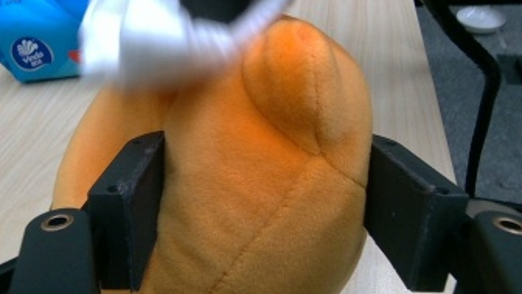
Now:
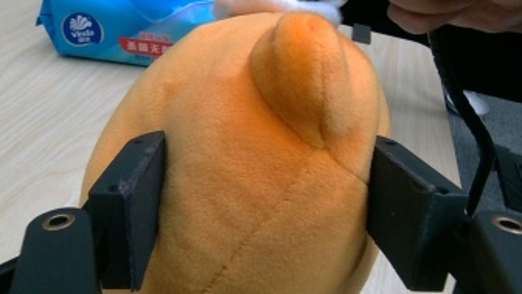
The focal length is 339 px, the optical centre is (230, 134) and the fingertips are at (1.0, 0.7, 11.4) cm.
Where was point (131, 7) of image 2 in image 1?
[69, 18]
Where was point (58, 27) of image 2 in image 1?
[8, 56]
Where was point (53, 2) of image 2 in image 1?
out of view
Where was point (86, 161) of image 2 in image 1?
[55, 184]
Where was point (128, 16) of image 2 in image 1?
[69, 29]
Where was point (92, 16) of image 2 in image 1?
[35, 38]
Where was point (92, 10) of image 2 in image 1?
[33, 31]
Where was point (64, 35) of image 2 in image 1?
[16, 62]
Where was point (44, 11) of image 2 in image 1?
out of view
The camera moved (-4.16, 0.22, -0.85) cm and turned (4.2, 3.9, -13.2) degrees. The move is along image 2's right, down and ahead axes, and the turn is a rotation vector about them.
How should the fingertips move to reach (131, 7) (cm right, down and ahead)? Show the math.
Same point in image 1: (69, 18)
Lens distortion: small
Without the rotation = (69, 18) rotated by (-4.2, -3.9, 13.2) degrees = (73, 6)
Disparity in x = 73 - 131 = -58 px
Pixels from centre = 73 - 230 = -157 px
Depth = (focal length * move right - pixels from centre * move ahead) / disparity = (339 * (-4.16) - (-157) * (-0.85)) / (-58) = (-1410.24 - 133.45) / (-58) = -1543.69 / (-58) = 26.6 cm
Right of the camera = (x - centre x) * depth / focal length = (131 - 230) * 26.6 / 339 = -7.8 cm
Down from the camera = (y - centre y) * depth / focal length = (7 - 134) * 26.6 / 339 = -10.0 cm
From the fingertips = (right, down, depth) - fingertips = (-7.8, -10.0, 26.6) - (1.0, 0.7, 11.4) = (-8.8, -10.7, 15.2) cm
Between the fingers? no
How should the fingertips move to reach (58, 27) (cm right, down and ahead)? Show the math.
Same point in image 1: (8, 56)
Lens distortion: small
Without the rotation = (8, 56) rotated by (-4.2, -3.9, 13.2) degrees = (1, 26)
Disparity in x = 1 - 58 = -57 px
Pixels from centre = 1 - 230 = -229 px
Depth = (focal length * move right - pixels from centre * move ahead) / disparity = (339 * (-4.16) - (-229) * (-0.85)) / (-57) = (-1410.24 - 194.65) / (-57) = -1604.89 / (-57) = 28.2 cm
Right of the camera = (x - centre x) * depth / focal length = (58 - 230) * 28.2 / 339 = -14.3 cm
Down from the camera = (y - centre y) * depth / focal length = (27 - 134) * 28.2 / 339 = -8.9 cm
From the fingertips = (right, down, depth) - fingertips = (-14.3, -8.9, 28.2) - (1.0, 0.7, 11.4) = (-15.3, -9.6, 16.8) cm
Between the fingers? no
